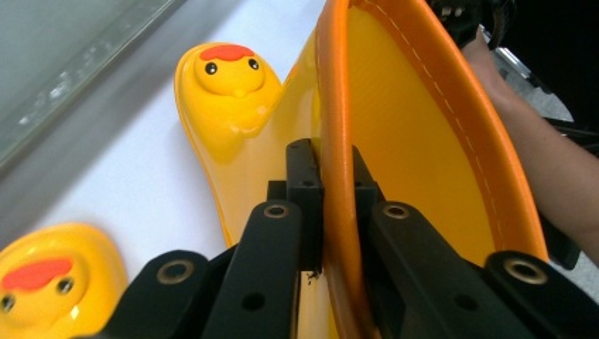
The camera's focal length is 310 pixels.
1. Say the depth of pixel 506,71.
Approximately 149.4 cm.
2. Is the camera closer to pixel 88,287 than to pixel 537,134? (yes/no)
yes
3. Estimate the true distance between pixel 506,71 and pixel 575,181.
Just about 140.1 cm.
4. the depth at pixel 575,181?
Maybe 37.3 cm.
